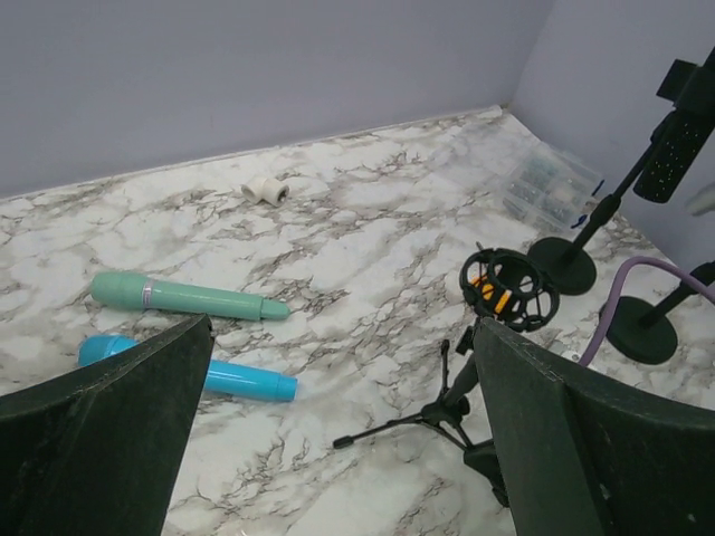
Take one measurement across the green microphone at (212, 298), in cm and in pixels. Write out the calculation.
True size ~ 23.1 cm
Edges: (90, 287), (286, 306)
Size in the image = sqrt((286 - 90)**2 + (306 - 287)**2) = 197 px
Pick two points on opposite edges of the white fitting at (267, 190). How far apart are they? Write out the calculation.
True size ~ 7.1 cm
Edges: (241, 187), (288, 194)
Size in the image = sqrt((288 - 241)**2 + (194 - 187)**2) = 48 px
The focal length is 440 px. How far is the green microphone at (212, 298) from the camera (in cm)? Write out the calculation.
Distance = focal length * true size / size in the image = 440 * 23.1 / 197 = 51.6 cm
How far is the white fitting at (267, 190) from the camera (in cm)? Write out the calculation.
Distance = focal length * true size / size in the image = 440 * 7.1 / 48 = 65.1 cm
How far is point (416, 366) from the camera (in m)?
0.554
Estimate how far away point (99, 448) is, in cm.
8.7
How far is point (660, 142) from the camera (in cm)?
47.5
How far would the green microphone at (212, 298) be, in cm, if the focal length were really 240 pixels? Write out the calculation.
Distance = focal length * true size / size in the image = 240 * 23.1 / 197 = 28.1 cm
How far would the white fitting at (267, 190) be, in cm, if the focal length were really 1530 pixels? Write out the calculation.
Distance = focal length * true size / size in the image = 1530 * 7.1 / 48 = 226.3 cm
